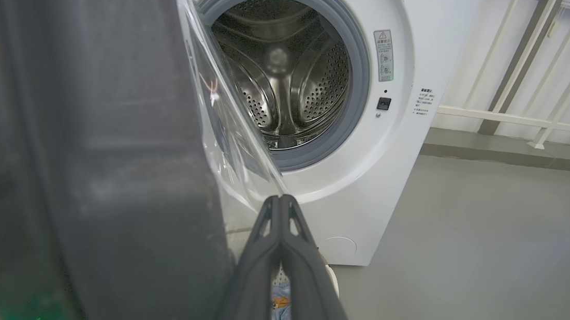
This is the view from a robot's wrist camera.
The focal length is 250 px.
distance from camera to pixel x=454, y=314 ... 0.591 metres
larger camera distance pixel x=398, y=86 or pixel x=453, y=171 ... Pixel x=453, y=171
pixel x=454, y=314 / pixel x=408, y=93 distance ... 0.539 metres
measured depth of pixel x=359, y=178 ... 0.510 metres
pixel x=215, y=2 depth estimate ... 0.357 metres
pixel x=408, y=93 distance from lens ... 0.420 metres
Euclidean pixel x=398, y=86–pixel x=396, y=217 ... 0.567 metres
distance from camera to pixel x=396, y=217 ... 0.859 metres
